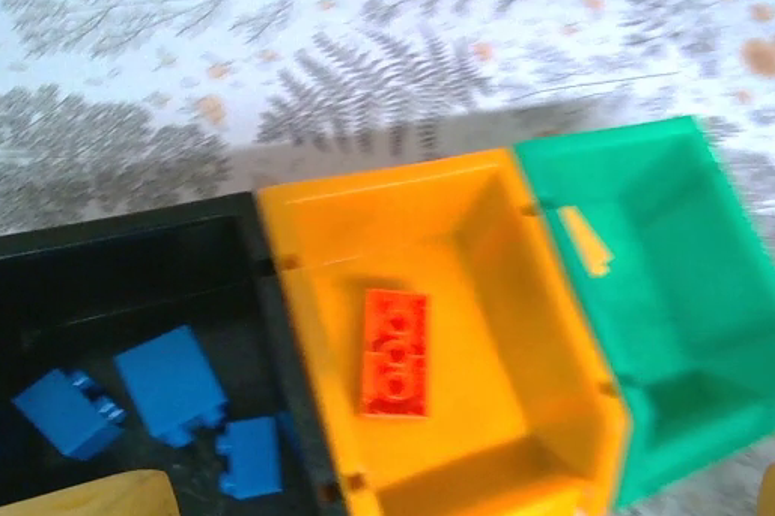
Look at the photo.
Question: Toward which side of the frame must the black container at (66, 297) be moved to get to the red-orange lego at (395, 316)? Say left or right.
Answer: right

Question: Which way must the red-orange lego at (395, 316) move to reach the blue brick at (173, 387), left or right?
Answer: left

Question: Toward the blue brick at (173, 387) in the image: is the black container at (66, 297) moved up or down?
Answer: down

